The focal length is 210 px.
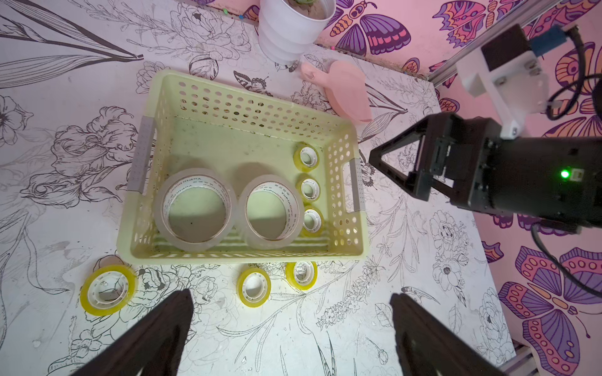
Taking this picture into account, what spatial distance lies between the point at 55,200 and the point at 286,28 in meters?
0.393

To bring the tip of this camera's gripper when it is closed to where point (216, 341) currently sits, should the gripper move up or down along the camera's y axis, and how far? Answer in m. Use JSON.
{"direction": "down", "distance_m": 0.139}

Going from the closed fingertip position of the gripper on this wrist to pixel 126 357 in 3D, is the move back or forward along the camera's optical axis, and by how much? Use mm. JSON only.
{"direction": "back", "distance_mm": 37}

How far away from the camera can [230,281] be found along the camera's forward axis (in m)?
0.297

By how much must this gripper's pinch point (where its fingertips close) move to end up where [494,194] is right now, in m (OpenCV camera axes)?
(0.154, -0.044, 0.064)

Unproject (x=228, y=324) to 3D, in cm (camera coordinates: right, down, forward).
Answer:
(-8.4, 17.6, 28.2)

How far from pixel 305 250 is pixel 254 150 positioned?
180mm

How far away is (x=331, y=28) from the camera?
1.681 feet

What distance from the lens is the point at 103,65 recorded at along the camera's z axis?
1.007 ft

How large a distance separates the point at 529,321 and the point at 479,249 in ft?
0.597

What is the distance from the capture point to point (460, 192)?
0.531 ft

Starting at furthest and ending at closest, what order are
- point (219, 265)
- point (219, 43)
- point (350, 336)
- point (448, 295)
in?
point (448, 295), point (219, 43), point (350, 336), point (219, 265)

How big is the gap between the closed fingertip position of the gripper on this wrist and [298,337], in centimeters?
27.1

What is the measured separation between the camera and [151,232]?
26.1cm

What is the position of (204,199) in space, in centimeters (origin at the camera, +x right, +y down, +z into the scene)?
(-12.7, 2.1, 31.0)

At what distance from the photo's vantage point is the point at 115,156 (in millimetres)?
282

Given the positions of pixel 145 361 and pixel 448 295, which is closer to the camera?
pixel 145 361

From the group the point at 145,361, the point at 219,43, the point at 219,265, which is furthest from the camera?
the point at 219,43

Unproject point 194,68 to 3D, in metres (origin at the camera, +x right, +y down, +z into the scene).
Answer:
(-0.166, -0.186, 0.363)

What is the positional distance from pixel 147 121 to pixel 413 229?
0.511 meters

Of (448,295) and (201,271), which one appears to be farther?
(448,295)

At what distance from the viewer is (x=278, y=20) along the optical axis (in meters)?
0.353

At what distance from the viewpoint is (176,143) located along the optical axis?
1.035 feet

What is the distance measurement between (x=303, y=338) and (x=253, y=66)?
0.452 meters

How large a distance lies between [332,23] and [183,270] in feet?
1.864

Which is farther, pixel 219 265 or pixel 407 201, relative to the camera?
pixel 407 201

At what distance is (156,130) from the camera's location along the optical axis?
9.67 inches
